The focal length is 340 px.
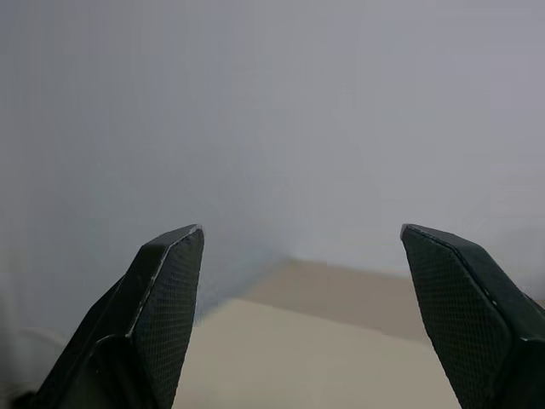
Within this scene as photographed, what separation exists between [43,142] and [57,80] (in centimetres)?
16.5

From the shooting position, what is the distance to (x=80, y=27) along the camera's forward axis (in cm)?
77.8

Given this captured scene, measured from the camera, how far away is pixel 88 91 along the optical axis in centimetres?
80.1

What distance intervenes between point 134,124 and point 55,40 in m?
0.288

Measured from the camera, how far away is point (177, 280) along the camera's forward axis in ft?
0.256

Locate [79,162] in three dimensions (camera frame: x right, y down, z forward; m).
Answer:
(-0.485, -0.110, 0.839)

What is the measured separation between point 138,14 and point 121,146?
0.987ft

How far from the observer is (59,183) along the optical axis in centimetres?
86.9

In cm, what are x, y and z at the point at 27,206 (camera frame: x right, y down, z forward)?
(-58.6, 0.2, 79.5)

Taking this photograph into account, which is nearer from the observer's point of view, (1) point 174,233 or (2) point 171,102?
(1) point 174,233

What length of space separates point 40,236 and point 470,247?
958 mm

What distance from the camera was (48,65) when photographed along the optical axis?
817 millimetres

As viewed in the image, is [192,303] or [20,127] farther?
[20,127]

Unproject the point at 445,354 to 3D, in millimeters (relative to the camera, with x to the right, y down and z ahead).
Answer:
(40, 35, 78)

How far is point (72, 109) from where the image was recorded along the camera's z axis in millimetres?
825

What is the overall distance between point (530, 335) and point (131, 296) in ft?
0.229

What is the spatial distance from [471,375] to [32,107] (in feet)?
3.489

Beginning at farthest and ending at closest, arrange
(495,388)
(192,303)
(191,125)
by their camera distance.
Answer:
1. (191,125)
2. (192,303)
3. (495,388)

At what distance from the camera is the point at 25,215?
2.622 ft

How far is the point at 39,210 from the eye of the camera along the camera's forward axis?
798 millimetres

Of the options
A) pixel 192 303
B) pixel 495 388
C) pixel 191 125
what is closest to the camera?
pixel 495 388

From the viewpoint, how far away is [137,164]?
2.634 feet

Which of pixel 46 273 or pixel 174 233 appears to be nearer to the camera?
pixel 174 233
